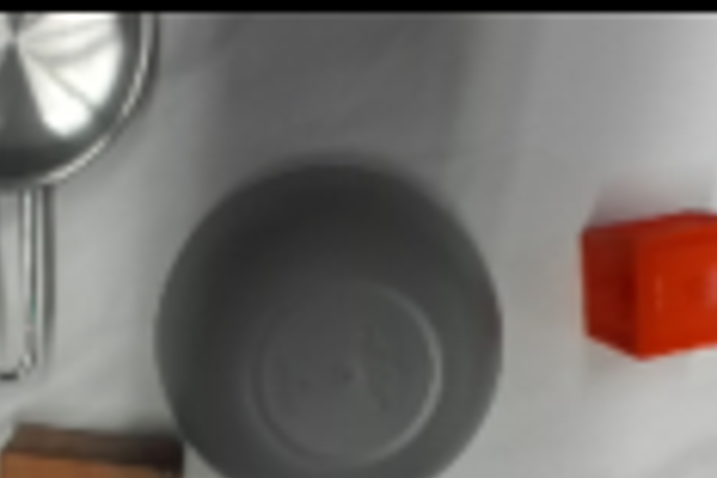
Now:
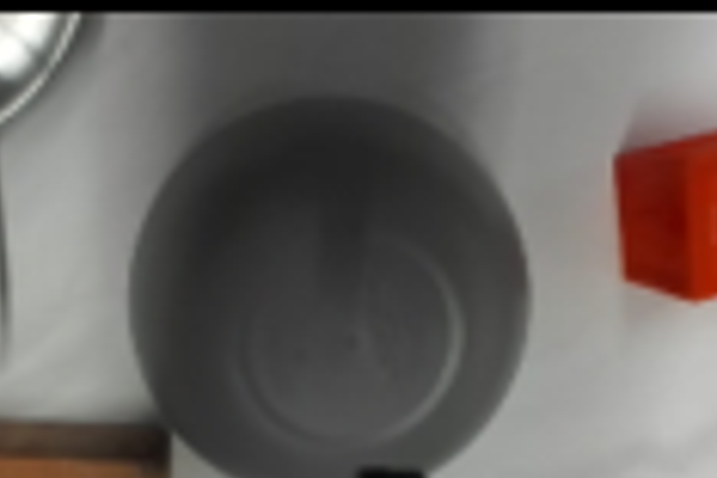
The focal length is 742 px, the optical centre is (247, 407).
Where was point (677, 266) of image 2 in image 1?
[627, 327]
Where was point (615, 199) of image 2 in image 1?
[580, 266]
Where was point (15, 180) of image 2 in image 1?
[67, 221]
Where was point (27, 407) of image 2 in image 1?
[61, 416]
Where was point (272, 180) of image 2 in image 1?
[288, 237]
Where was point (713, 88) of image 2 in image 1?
[666, 179]
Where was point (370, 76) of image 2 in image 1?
[375, 152]
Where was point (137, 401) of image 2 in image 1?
[158, 415]
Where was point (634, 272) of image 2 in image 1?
[593, 330]
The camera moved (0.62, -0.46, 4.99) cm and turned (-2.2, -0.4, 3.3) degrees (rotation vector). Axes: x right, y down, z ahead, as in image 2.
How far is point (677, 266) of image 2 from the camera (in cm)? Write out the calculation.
In image 1: (627, 327)
Lens distortion: small
Corrected for the turn = (627, 327) rotated by (2.2, 0.4, -3.3) degrees = (630, 276)
Parallax in x = 630 - 677 = -47 px
Pixels from centre = 630 - 247 = 383 px
Depth = (focal length × move right - pixels from centre × move ahead) / parallax = (742 × 0.62 - 383 × 4.99) / (-47) = (460.04 - 1911.17) / (-47) = -1451.13 / (-47) = 30.9 cm
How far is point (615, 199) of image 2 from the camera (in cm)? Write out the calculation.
In image 1: (580, 266)
Lens distortion: small
Corrected for the turn = (580, 266) rotated by (2.2, 0.4, -3.3) degrees = (580, 216)
Parallax in x = 580 - 615 = -35 px
Pixels from centre = 580 - 247 = 333 px
Depth = (focal length × move right - pixels from centre × move ahead) / parallax = (742 × 0.62 - 333 × 4.99) / (-35) = (460.04 - 1661.67) / (-35) = -1201.63 / (-35) = 34.3 cm
